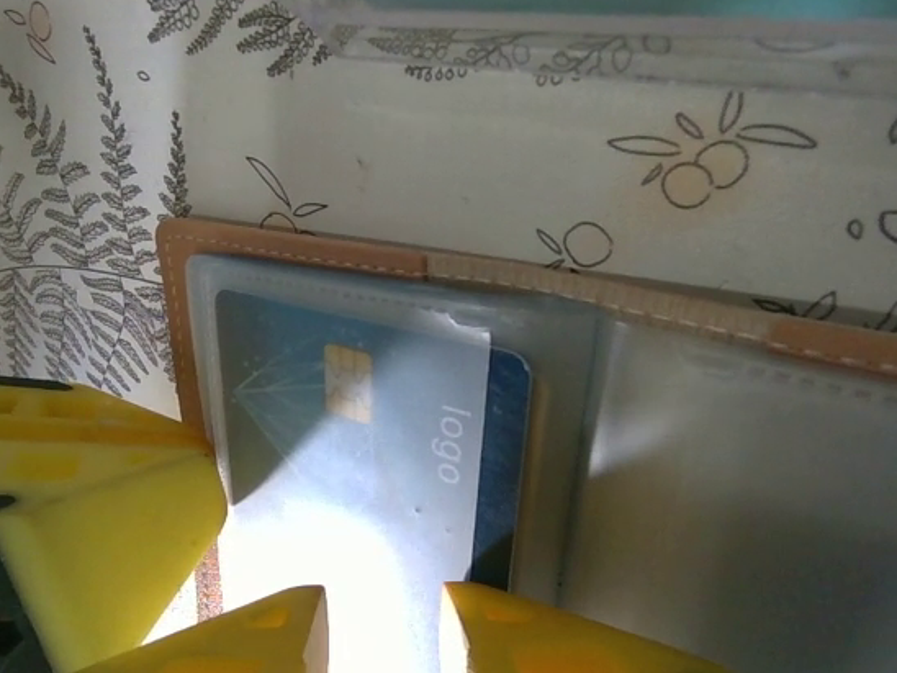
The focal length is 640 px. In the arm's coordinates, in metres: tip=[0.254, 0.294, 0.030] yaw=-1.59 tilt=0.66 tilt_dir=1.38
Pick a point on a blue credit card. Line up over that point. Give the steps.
Blue credit card: pixel (501, 454)
Where the gripper would land: (414, 588)
Offset right in the image: about 0.012 m
Offset up in the image: about 0.027 m
Image right, in the arm's axes = (cos(yaw), sin(yaw)) = (cos(-1.59), sin(-1.59)) = (-0.019, -1.000)
Image up, in the arm's axes = (-sin(yaw), cos(yaw)) = (1.000, -0.019)
Move = offset right * image right + offset up * image up = 0.012 * (-0.019, -1.000) + 0.027 * (1.000, -0.019) = (0.027, -0.013) m
Target = tip + move = (0.254, 0.294) + (0.027, -0.013) = (0.281, 0.281) m
Length of the move = sqrt(0.027^2 + (-0.013)^2) = 0.030 m
Already lined up (within 0.02 m)? 0.030 >= 0.02, so no
